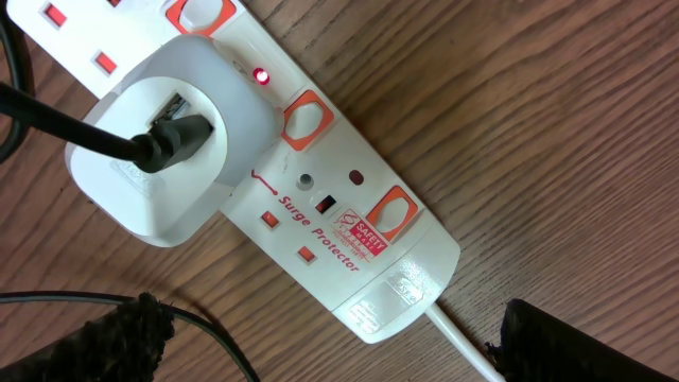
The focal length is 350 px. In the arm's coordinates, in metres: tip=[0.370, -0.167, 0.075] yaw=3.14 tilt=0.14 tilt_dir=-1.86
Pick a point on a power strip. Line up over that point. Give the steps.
Power strip: pixel (324, 206)
Where the gripper would land: (331, 232)
Offset right in the picture ≈ -0.003 m
Offset up in the picture ≈ 0.012 m
Picture right, in the arm's axes = (cos(yaw), sin(yaw)) = (cos(3.14), sin(3.14)) = (-1.000, 0.002)
Picture up, in the arm's axes = (-sin(yaw), cos(yaw)) = (-0.002, -1.000)
Move = offset right × picture right + offset up × picture up = -0.003 × (-1.000, 0.002) + 0.012 × (-0.002, -1.000) = (0.003, -0.012) m
New position = tip + move = (0.370, -0.167) + (0.003, -0.012) = (0.373, -0.179) m
Distance to move = √(0.003² + (-0.012)²) = 0.012 m
Lined up to begin with (within 0.02 m)? 0.012 < 0.02, so yes
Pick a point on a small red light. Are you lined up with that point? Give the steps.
Small red light: pixel (260, 73)
Where the gripper would land: (331, 232)
Offset right in the picture ≈ -0.027 m
Offset up in the picture ≈ 0.065 m
Picture right, in the arm's axes = (cos(yaw), sin(yaw)) = (cos(3.14), sin(3.14)) = (-1.000, 0.002)
Picture up, in the arm's axes = (-sin(yaw), cos(yaw)) = (-0.002, -1.000)
Move = offset right × picture right + offset up × picture up = -0.027 × (-1.000, 0.002) + 0.065 × (-0.002, -1.000) = (0.027, -0.065) m
New position = tip + move = (0.370, -0.167) + (0.027, -0.065) = (0.397, -0.232) m
Distance to move = √(0.027² + (-0.065)²) = 0.070 m
Lined up (within 0.02 m)? 0.070 ≥ 0.02, so no
